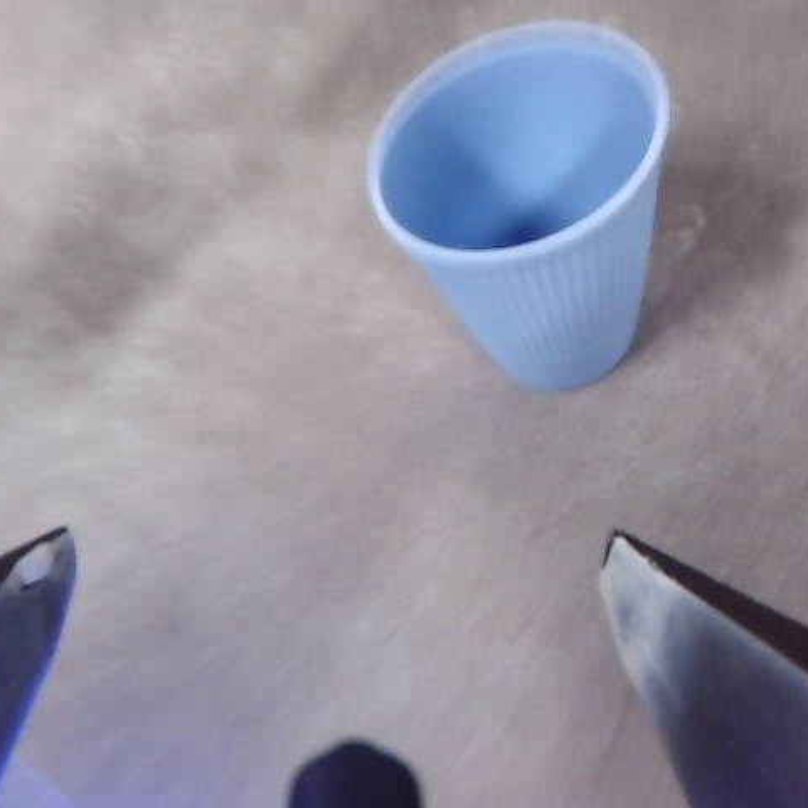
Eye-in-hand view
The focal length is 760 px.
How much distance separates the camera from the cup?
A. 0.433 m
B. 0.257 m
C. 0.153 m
B
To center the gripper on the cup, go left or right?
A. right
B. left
A
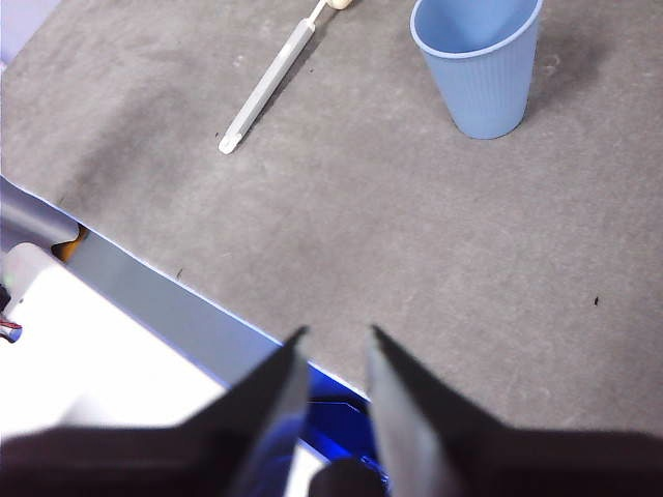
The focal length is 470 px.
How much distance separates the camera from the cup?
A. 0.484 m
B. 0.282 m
B
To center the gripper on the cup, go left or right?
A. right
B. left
A
